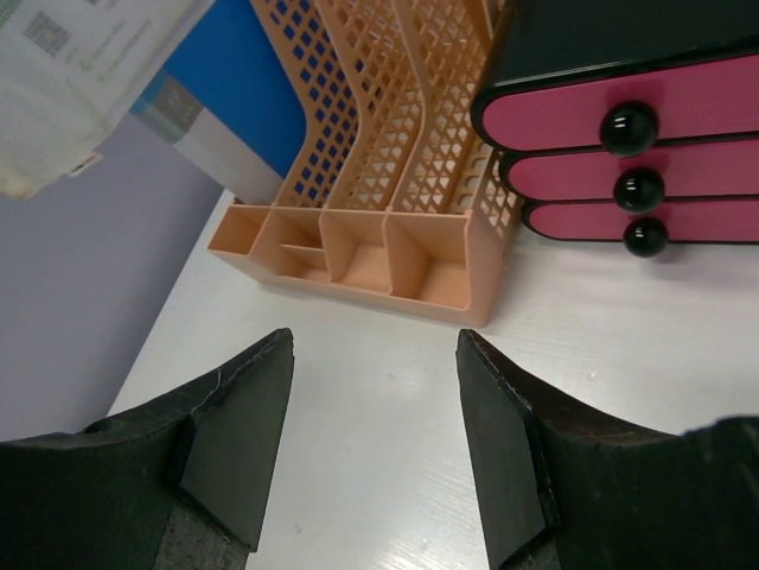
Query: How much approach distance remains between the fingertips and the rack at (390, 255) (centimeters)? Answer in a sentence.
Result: Only counting the approach direction, the rack at (390, 255) is forward of the fingertip plane by 20.9 centimeters.
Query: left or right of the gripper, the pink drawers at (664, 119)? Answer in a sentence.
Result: Measured against the claw, the pink drawers at (664, 119) lies right.
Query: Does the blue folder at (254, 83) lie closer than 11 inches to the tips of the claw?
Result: No
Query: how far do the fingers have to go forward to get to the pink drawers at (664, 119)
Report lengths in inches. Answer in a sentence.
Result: Ignoring sideways offset, the pink drawers at (664, 119) is ahead of the fingertips along the tool axis by 6.0 inches.
